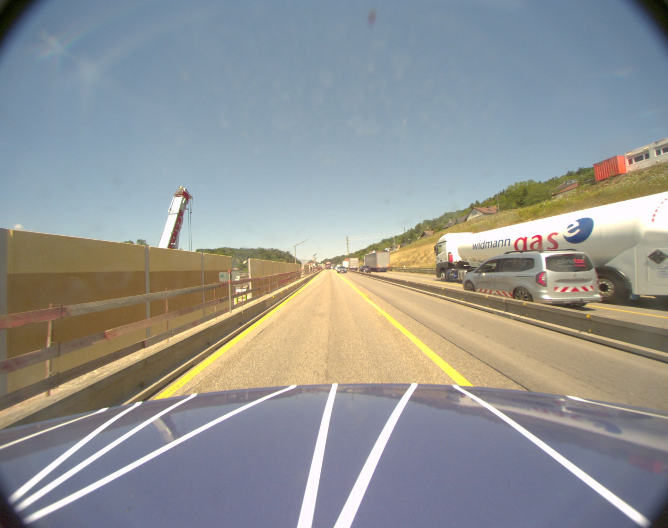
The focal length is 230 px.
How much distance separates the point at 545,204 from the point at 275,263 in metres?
37.0

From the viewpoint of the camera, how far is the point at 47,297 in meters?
7.33

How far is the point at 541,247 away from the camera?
32.5 ft

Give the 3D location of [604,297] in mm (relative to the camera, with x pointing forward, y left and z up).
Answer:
(5842, -6709, -776)

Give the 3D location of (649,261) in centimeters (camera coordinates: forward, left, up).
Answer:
(661, -885, 15)

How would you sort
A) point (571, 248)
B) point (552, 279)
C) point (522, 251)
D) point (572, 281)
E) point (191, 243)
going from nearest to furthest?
point (572, 281) → point (552, 279) → point (571, 248) → point (522, 251) → point (191, 243)

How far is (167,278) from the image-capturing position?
41.8 feet

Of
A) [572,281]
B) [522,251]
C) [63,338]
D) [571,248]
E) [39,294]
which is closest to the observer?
[572,281]

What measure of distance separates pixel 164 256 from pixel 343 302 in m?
10.0

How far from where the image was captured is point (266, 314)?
7.91 meters

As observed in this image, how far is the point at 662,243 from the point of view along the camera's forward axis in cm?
634

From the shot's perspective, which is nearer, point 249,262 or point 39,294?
point 39,294

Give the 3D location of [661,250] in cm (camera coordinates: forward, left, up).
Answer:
(638, -888, 44)

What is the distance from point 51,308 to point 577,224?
59.6 ft

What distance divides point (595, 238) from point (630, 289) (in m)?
1.83

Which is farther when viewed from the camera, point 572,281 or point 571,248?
point 571,248

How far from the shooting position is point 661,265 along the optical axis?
20.9 ft

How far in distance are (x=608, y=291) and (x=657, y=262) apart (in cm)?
214

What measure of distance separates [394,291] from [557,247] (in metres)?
7.42

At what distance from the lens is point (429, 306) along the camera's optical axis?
28.8 feet

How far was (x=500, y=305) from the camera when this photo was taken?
6380 mm

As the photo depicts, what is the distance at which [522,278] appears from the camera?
288 inches

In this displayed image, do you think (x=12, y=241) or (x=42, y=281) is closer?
(x=12, y=241)
